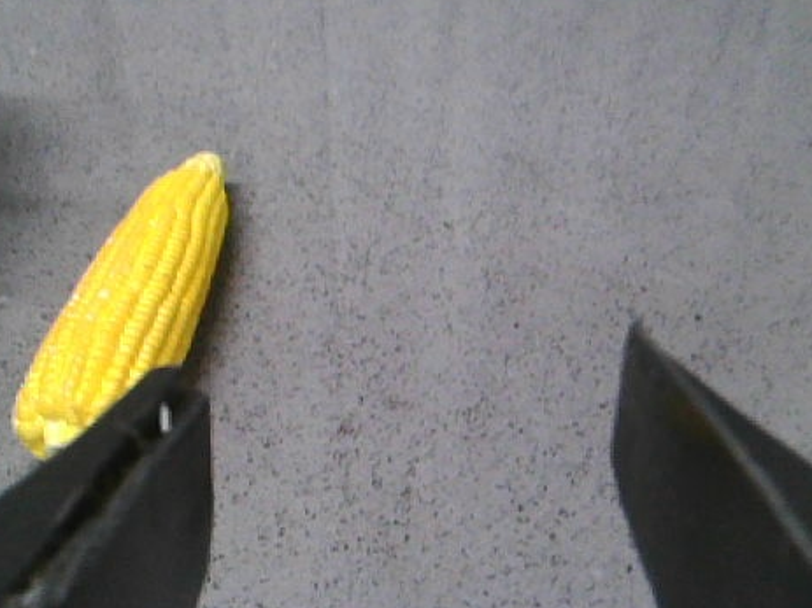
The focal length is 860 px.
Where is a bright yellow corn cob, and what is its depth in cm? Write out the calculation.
Location: (125, 323)
Edges: (80, 278), (190, 343)
Size in pixels = sqrt((190 - 80)^2 + (343 - 278)^2) = 128 px
Physical size ≈ 5.1 cm
Depth = focal length * physical size / size in pixels = 860 * 5.1 / 128 = 34.3 cm
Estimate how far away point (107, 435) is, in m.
0.092
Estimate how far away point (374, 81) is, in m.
0.556
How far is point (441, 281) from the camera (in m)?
0.410
